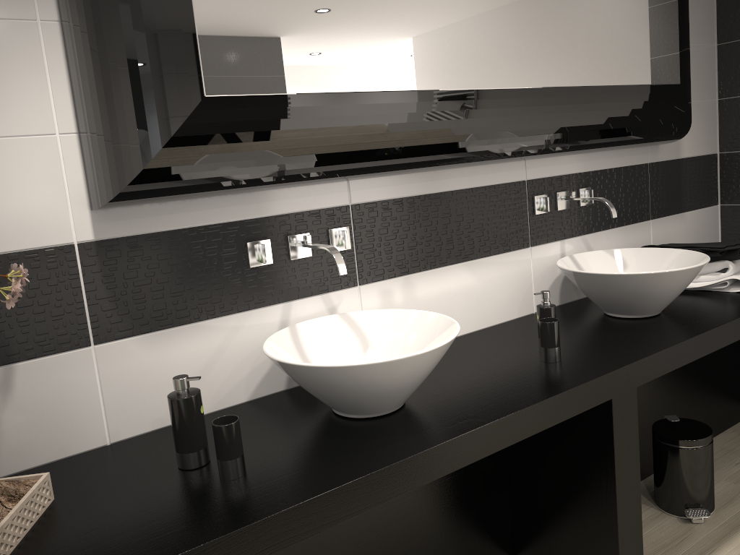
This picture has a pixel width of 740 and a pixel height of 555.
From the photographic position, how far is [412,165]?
6.89ft

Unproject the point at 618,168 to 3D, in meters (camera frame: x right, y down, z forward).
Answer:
(1.14, -0.41, 2.95)

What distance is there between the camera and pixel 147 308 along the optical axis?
70.5 inches

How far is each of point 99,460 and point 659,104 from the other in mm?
2457

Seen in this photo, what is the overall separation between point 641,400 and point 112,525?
7.59 feet

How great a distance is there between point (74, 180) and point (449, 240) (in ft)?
4.27

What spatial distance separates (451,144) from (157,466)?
130 centimetres

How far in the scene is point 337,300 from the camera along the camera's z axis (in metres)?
2.14

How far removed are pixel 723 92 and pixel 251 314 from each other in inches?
111

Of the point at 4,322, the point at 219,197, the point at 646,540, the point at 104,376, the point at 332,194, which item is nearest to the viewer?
the point at 4,322

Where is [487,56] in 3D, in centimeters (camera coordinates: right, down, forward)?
(38, -66, 210)

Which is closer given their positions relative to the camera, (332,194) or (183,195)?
(183,195)

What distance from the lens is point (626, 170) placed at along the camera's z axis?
299cm

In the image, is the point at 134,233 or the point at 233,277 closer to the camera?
the point at 134,233

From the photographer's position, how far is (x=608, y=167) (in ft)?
9.54

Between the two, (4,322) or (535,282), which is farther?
(535,282)

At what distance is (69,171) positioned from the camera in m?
1.66

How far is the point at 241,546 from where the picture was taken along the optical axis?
1274mm

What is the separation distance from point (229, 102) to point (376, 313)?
827 mm

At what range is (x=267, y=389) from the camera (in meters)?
2.01

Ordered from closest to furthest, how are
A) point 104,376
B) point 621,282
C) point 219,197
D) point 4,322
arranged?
point 4,322 → point 104,376 → point 219,197 → point 621,282

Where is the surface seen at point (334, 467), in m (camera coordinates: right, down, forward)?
(-0.08, 0.49, 1.49)

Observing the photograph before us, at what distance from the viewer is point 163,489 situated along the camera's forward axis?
57.7 inches
